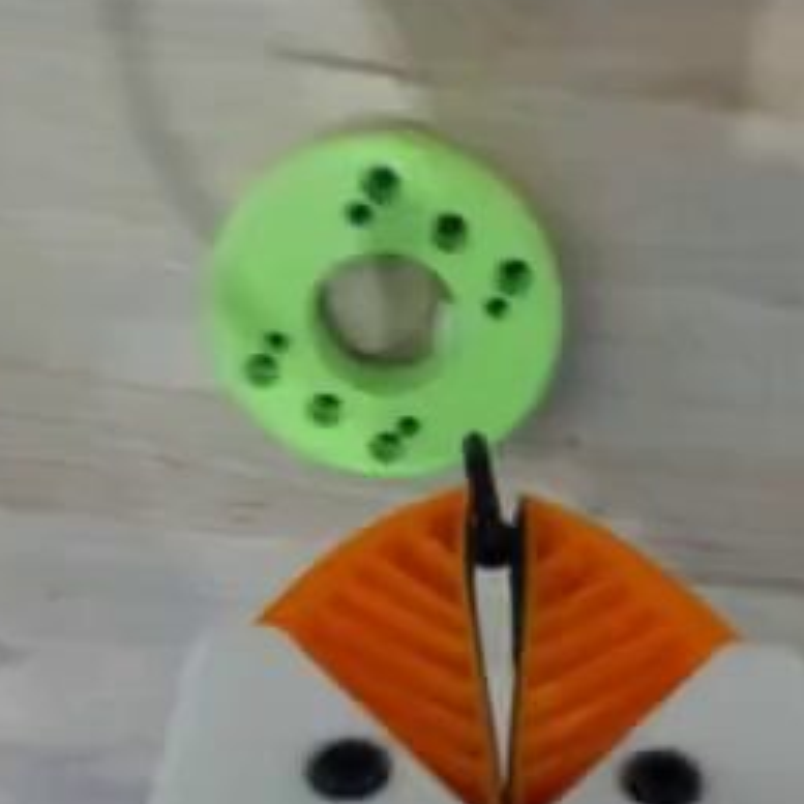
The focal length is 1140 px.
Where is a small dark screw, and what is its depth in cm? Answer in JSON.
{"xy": [349, 771], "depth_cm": 13.9}
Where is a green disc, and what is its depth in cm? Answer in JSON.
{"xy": [377, 194], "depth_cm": 27.0}
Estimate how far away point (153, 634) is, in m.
0.355
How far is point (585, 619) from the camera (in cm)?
17.0
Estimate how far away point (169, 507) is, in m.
0.333
